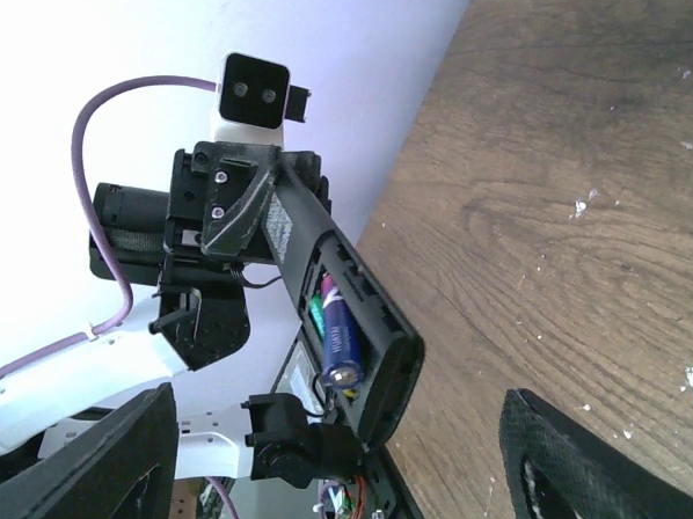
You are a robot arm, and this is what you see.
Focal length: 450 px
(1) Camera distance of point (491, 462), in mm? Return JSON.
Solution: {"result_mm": 393}
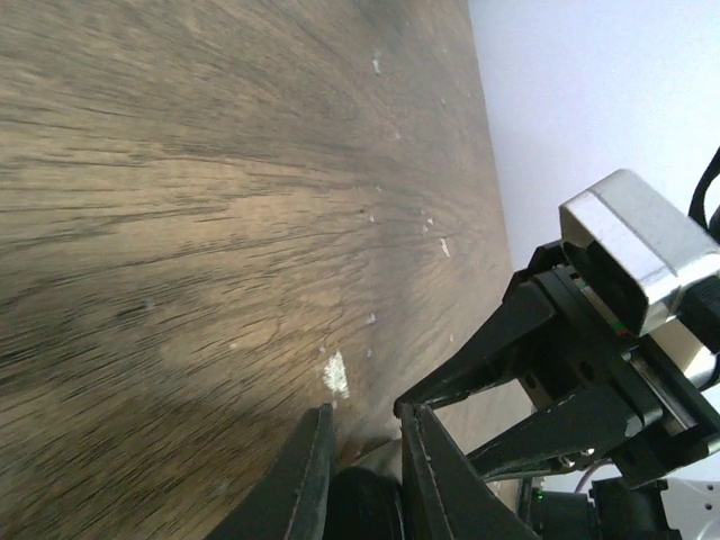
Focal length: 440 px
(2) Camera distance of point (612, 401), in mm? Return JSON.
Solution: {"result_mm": 159}
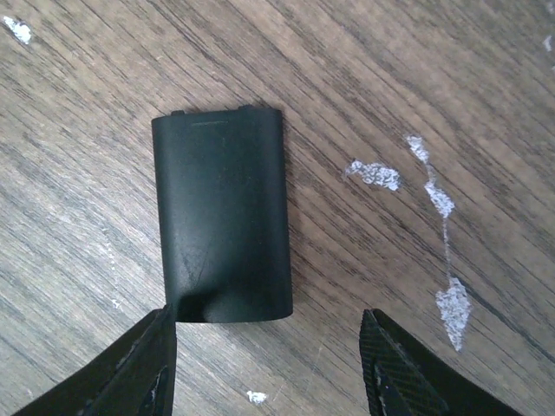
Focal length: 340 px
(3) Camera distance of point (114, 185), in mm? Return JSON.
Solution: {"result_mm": 108}
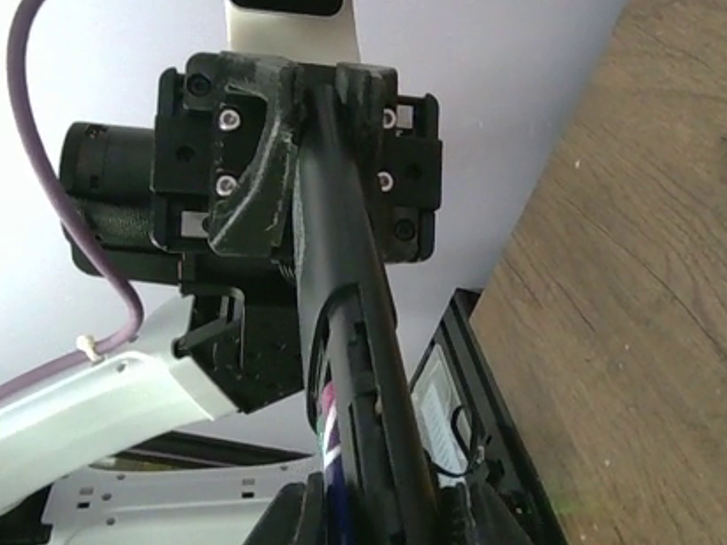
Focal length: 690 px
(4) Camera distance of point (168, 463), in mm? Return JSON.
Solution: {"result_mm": 800}
